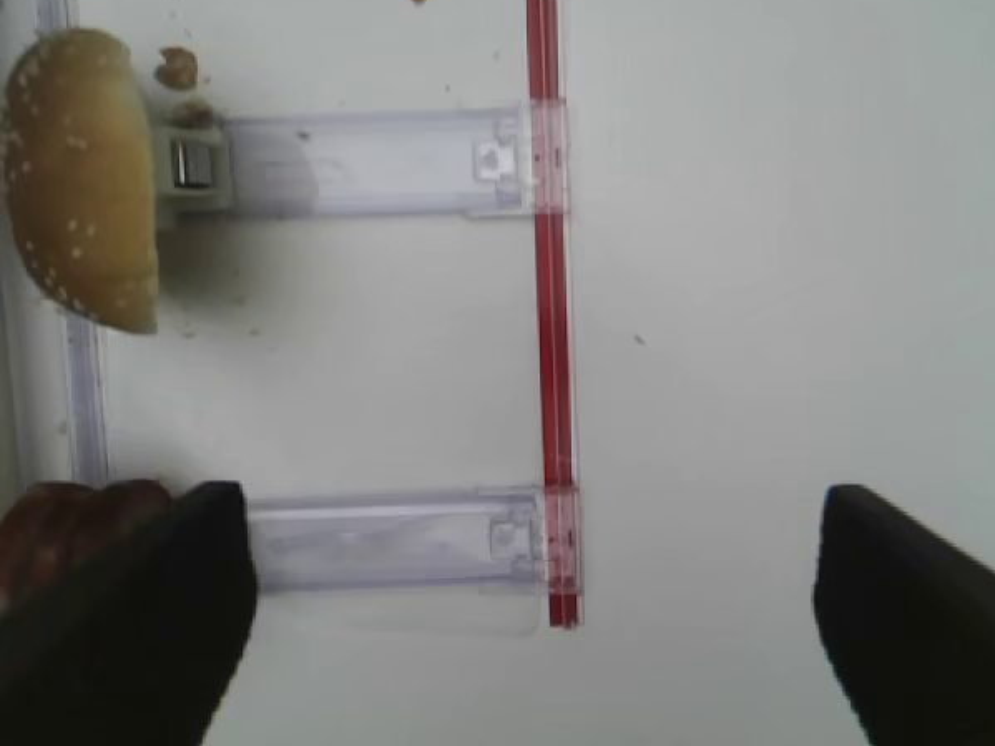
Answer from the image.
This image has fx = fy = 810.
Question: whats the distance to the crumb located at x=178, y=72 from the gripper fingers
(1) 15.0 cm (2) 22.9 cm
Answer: (2) 22.9 cm

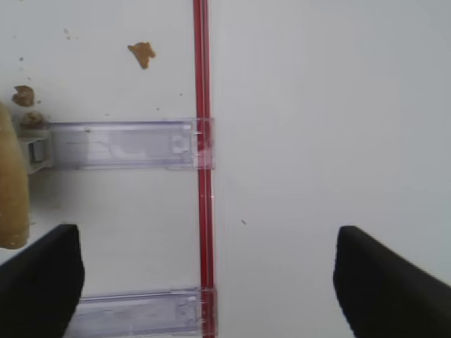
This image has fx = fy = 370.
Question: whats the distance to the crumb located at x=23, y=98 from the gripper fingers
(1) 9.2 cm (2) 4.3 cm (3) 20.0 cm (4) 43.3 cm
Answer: (3) 20.0 cm

